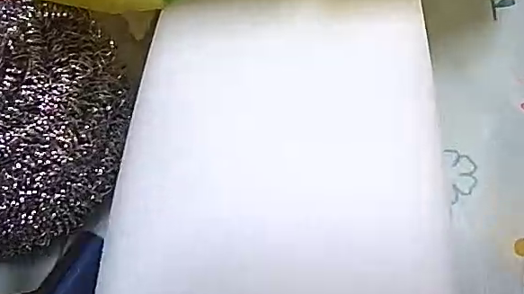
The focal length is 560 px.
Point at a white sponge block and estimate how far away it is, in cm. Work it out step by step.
Pixel: (289, 183)
Edge pixels: (113, 200), (449, 200)
Size in pixels = 449 - 113 = 336 px
True size ≈ 6.9 cm
Distance = focal length × true size / size in pixels = 560 × 6.9 / 336 = 11.5 cm
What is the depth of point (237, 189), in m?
0.110
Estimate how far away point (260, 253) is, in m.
0.101
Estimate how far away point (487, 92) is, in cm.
16.2
